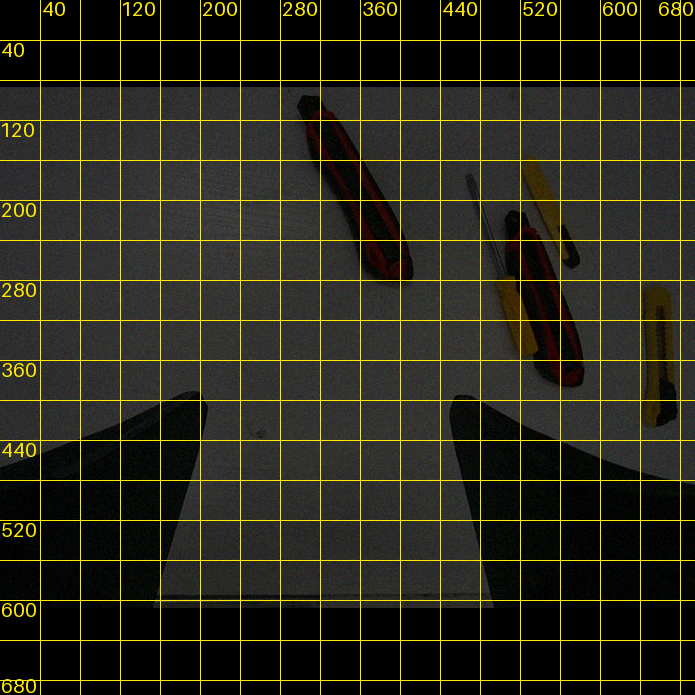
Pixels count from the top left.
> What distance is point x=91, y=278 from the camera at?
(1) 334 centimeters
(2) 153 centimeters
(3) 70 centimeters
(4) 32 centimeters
4
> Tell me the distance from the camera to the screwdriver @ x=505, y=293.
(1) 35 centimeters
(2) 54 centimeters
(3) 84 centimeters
1
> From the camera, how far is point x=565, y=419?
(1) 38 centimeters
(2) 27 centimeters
1
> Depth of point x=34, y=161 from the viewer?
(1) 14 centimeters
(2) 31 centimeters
2
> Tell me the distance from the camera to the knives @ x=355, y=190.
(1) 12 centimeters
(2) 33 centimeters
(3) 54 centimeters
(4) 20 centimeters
2
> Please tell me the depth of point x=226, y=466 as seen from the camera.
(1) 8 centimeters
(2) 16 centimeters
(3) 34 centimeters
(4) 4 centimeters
3
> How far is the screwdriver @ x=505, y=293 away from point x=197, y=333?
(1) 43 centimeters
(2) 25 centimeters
2
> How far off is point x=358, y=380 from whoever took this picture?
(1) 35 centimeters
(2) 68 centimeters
1
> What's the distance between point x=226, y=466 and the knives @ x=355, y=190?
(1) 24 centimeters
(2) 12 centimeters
1
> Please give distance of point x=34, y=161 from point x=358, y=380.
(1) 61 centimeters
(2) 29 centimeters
2
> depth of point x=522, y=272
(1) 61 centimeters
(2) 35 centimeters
2
